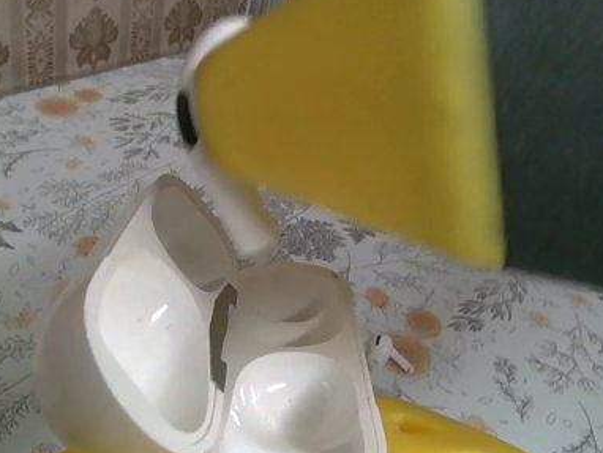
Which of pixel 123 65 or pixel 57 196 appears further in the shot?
pixel 123 65

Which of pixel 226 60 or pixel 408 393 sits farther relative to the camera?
pixel 408 393

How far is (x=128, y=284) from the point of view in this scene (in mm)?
72

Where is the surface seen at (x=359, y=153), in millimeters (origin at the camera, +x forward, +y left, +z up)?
(62, -6, 7)

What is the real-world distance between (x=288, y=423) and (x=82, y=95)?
61.8 centimetres

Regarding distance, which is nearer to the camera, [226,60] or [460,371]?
[226,60]

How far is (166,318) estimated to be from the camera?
2.94 inches

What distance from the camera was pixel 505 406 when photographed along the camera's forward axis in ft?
1.384

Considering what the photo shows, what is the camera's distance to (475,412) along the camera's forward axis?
1.352ft

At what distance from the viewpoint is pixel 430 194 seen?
59 millimetres

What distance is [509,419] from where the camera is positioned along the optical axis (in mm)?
414

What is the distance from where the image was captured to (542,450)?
0.400m

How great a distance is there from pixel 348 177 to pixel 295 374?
0.089 feet

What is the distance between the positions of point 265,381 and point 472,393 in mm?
381

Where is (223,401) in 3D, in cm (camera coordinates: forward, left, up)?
(7.1, 0.9, -2.0)

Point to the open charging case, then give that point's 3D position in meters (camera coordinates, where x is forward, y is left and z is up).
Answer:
(278, 419), at (0.072, 0.003, -0.022)

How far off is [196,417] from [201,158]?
0.032m

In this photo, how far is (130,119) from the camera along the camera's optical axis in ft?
1.994
